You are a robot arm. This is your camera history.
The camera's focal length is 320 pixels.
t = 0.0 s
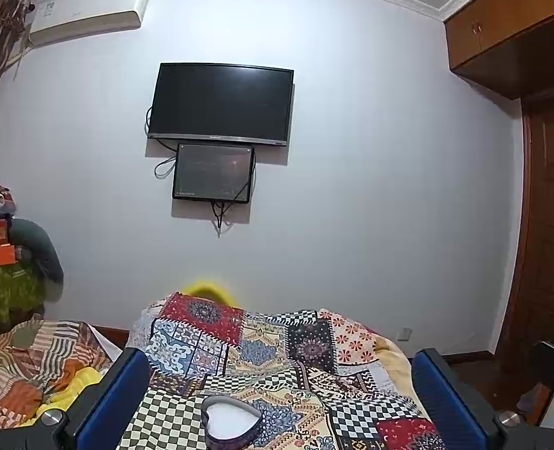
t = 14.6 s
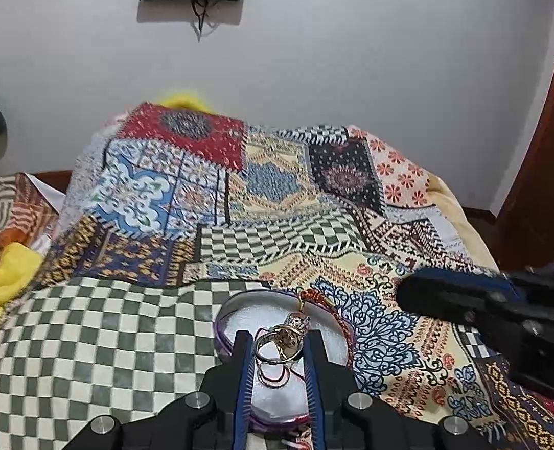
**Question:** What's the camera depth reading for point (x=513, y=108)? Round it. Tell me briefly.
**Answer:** Depth: 1.5 meters.

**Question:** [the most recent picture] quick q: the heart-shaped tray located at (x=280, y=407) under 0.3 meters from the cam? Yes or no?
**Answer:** Yes

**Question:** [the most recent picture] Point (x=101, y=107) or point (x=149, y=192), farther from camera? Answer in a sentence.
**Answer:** It would be point (x=101, y=107).

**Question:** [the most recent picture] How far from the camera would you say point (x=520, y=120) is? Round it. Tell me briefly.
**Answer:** Maybe 1.5 meters.

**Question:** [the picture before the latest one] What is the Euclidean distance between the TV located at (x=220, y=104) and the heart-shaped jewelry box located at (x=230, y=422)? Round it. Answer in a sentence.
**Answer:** My estimate is 1.5 meters.

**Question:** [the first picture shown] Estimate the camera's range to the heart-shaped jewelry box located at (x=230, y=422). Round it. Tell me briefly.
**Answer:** About 0.4 meters from the camera.

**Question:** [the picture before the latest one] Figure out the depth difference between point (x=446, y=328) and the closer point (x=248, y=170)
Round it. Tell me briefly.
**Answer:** 0.3 meters behind.

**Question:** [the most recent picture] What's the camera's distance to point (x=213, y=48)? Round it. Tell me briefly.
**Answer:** Roughly 1.1 meters from the viewpoint.

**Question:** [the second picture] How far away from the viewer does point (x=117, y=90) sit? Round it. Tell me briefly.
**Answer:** Close to 1.1 meters.

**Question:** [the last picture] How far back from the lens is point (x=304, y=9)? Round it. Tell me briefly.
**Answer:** Estimated at 1.1 meters.

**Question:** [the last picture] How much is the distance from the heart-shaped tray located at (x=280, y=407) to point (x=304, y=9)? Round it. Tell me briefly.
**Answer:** Just about 1.4 meters.

